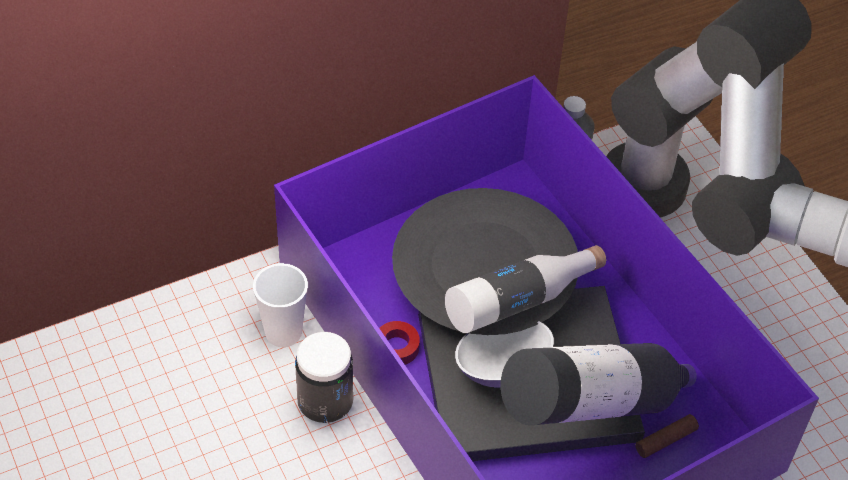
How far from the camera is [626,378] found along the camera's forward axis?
180.3 centimetres

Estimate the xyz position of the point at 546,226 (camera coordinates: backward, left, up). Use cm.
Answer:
(-205.4, -16.5, 1.8)

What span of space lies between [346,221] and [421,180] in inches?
4.74

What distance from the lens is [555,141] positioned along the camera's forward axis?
2098 mm

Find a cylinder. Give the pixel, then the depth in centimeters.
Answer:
(667, 436), 190.6 centimeters

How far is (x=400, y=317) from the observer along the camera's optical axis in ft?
6.664

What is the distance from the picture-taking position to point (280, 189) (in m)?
1.945

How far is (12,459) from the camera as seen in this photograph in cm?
188.3

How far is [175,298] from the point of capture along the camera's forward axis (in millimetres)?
2043

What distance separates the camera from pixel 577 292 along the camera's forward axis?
2.035 meters

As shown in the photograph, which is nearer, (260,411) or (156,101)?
(260,411)

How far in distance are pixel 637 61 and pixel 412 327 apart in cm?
147.3

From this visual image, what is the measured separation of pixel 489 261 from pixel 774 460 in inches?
17.69

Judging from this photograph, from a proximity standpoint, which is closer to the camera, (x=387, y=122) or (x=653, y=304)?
(x=653, y=304)

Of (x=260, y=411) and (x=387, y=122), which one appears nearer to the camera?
(x=260, y=411)

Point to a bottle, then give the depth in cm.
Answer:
(591, 382), 175.6 cm

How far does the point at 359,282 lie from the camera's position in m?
2.065

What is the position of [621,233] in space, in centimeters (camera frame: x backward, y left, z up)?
(-203.4, -26.4, 0.9)

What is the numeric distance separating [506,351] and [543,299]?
0.289 ft
